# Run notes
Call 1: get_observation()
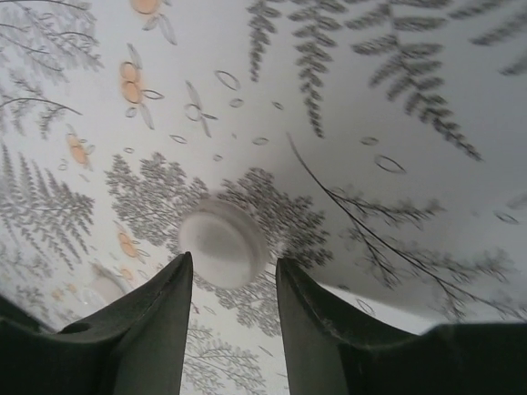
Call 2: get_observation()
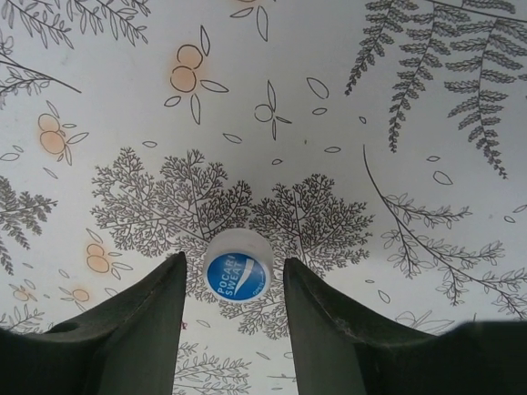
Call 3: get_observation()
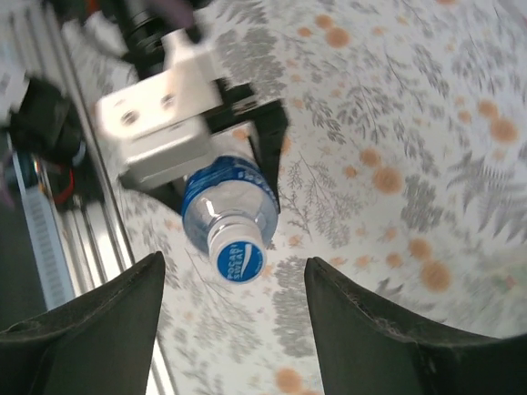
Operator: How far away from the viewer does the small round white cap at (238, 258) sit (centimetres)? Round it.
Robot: 19 centimetres
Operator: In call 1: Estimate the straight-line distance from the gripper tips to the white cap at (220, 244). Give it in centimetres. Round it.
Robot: 1 centimetre
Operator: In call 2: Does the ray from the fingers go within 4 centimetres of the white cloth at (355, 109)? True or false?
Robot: false
